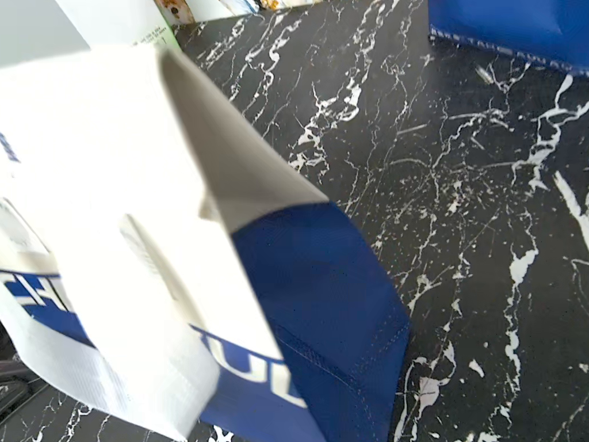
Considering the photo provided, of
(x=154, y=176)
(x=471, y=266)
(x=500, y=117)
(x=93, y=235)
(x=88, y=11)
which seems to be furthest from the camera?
(x=88, y=11)

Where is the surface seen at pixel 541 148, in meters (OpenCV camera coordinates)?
(0.202, -0.054, 0.330)

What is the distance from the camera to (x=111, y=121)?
0.08 meters

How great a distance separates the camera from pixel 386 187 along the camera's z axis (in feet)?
1.20

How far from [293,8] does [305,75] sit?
16.2 centimetres

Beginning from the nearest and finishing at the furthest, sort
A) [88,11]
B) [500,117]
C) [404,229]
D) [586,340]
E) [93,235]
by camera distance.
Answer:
[93,235], [586,340], [404,229], [500,117], [88,11]

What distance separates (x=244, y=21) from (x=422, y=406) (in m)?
0.58

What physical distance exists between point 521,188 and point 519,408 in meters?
0.16

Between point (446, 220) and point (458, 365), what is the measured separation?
0.11 meters

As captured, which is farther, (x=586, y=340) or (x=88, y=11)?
(x=88, y=11)

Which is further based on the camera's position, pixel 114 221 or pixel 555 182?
pixel 555 182

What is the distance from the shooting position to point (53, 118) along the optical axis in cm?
8.5

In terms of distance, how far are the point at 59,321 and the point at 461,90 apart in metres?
0.39

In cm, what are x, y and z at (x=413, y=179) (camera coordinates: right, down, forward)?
(10.7, -3.4, 35.9)

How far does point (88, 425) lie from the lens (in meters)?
0.35

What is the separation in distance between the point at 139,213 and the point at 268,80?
1.529 feet

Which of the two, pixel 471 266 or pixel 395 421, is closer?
pixel 395 421

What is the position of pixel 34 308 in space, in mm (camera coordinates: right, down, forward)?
(-107, 34, 152)

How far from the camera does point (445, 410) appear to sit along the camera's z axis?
255 millimetres

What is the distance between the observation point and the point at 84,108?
0.08m

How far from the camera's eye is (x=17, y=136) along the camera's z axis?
9.5cm

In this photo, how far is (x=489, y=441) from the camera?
0.24m

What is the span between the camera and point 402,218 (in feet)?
1.12
